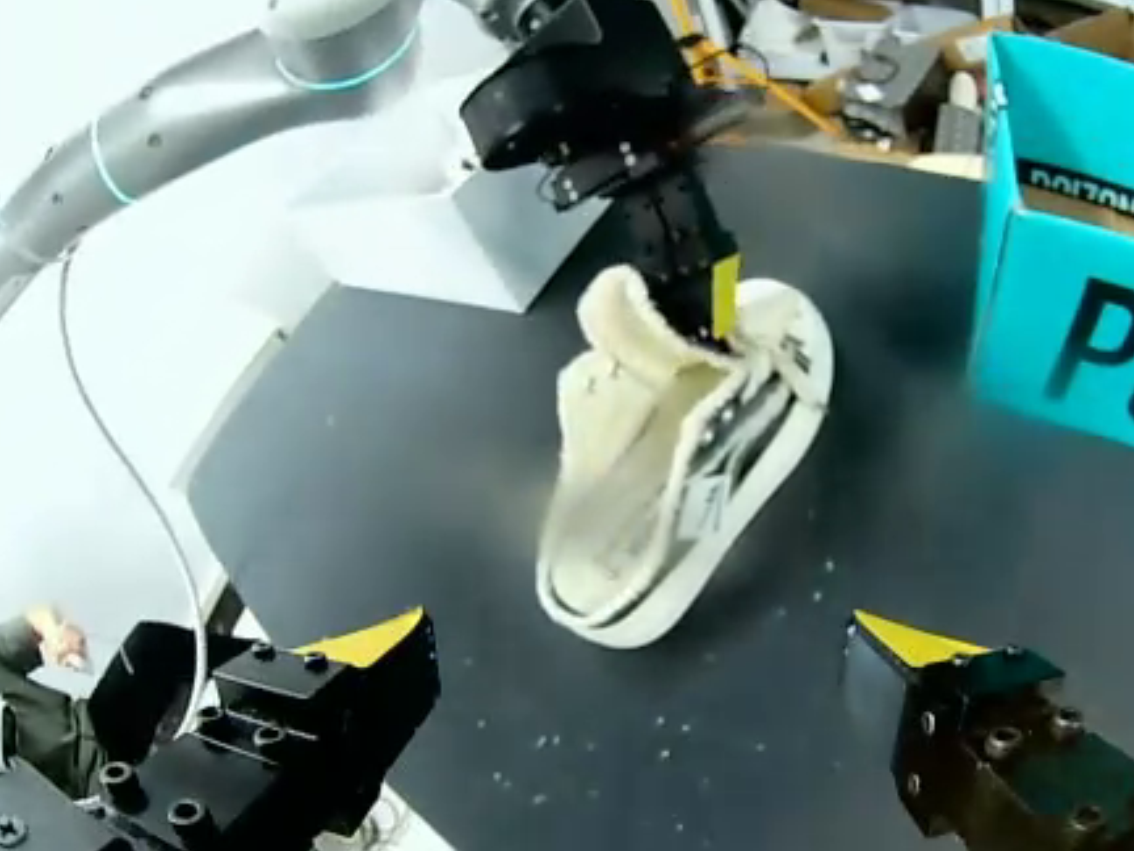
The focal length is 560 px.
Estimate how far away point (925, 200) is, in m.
0.43
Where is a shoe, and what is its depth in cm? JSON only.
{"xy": [683, 434], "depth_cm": 26.0}
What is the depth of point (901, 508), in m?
0.30
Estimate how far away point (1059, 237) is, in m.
0.19
